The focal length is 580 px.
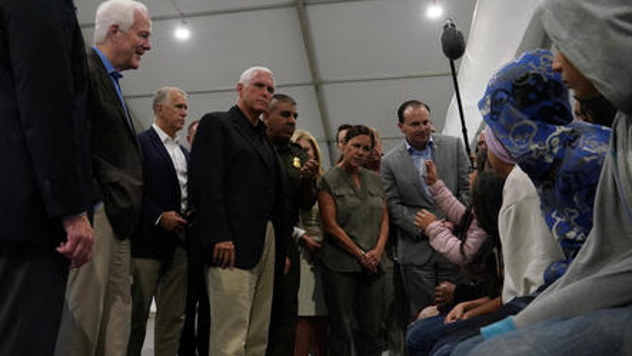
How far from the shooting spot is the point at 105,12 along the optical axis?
2263 mm

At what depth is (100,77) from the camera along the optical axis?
2.05 m

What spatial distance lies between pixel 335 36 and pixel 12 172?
609 cm

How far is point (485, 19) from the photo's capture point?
4.86 m

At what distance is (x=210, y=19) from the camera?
6.72 metres

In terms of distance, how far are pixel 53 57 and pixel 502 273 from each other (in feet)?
4.83

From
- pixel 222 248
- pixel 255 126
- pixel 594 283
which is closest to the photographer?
pixel 594 283

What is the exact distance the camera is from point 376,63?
738 cm

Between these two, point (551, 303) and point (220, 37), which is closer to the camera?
point (551, 303)

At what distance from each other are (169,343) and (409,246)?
1.35m

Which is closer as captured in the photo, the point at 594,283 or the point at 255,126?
the point at 594,283

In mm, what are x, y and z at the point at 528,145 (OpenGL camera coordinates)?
(424, 66, -1203)

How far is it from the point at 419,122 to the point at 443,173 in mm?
326

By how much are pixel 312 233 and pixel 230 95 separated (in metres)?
4.66

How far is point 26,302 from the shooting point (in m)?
1.19

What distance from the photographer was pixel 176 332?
2812 millimetres

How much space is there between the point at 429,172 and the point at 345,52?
15.3ft

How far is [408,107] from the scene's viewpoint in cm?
345

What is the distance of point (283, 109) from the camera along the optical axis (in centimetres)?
319

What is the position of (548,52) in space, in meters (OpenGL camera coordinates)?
(0.51, 0.28, -1.33)

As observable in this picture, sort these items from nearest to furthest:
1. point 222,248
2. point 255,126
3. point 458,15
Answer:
point 222,248 < point 255,126 < point 458,15

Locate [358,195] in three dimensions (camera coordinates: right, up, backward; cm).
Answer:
(24, -10, -332)

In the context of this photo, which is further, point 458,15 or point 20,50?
point 458,15
